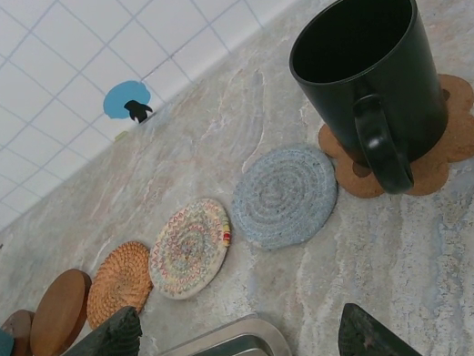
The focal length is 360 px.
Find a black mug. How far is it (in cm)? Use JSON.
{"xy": [375, 66], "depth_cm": 19.2}
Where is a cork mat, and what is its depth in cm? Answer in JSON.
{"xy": [460, 126], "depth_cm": 24.9}
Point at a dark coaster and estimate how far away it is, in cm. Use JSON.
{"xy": [17, 327], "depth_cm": 48.0}
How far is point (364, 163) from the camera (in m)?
0.274
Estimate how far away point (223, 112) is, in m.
0.449
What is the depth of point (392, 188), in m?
0.213
